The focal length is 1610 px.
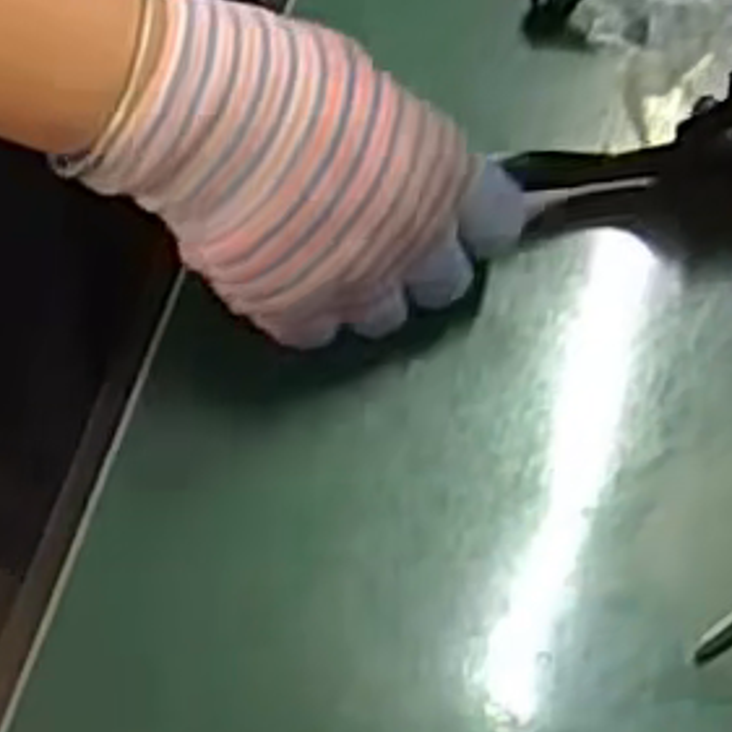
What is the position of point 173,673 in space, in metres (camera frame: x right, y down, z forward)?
(-0.061, 0.098, 0.508)

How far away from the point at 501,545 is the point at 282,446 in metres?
0.082

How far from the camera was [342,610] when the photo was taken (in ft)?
1.696

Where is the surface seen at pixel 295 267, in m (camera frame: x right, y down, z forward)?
(-0.021, -0.030, 0.491)

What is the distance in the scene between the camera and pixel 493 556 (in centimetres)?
52.0

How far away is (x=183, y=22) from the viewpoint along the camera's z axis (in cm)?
45.6

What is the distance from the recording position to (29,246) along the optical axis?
2.043ft

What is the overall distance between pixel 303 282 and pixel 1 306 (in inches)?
8.25

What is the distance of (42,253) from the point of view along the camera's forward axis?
0.627 metres

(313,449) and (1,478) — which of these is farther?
(1,478)

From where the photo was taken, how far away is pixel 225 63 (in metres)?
0.471

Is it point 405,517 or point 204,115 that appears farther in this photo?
point 405,517

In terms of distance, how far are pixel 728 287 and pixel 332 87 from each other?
0.174 meters

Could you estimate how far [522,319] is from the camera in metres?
0.555

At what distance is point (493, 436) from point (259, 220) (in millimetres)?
112

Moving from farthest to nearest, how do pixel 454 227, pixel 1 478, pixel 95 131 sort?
1. pixel 1 478
2. pixel 454 227
3. pixel 95 131

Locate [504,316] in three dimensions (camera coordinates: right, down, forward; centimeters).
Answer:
(4.7, -1.7, 55.7)

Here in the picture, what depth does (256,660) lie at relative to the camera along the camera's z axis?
508 millimetres

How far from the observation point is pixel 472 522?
524 mm

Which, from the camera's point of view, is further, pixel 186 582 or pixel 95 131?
pixel 186 582

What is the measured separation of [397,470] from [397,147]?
0.355 feet

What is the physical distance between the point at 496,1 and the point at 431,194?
20.6cm

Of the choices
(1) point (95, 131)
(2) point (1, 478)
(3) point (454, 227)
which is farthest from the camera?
(2) point (1, 478)
